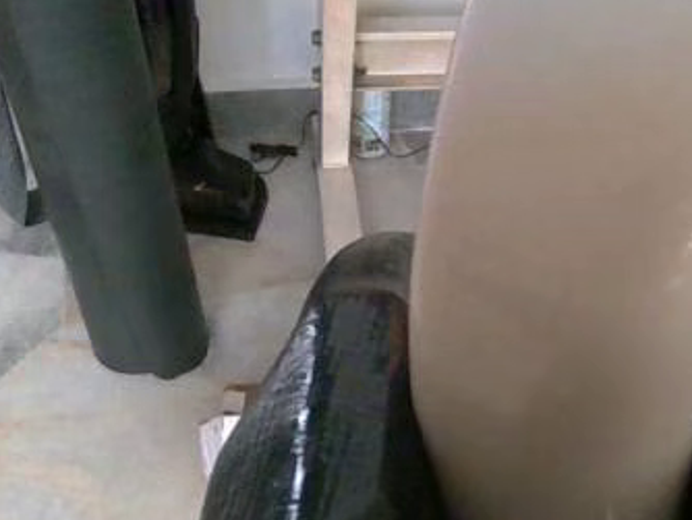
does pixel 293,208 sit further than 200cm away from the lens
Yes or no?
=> no
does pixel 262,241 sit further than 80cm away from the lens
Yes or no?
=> yes
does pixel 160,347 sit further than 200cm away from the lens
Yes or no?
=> no
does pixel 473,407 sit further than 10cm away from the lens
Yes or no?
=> no
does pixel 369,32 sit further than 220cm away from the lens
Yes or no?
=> no
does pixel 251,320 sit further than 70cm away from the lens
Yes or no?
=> yes
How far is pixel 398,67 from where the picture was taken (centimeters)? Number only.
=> 106.2
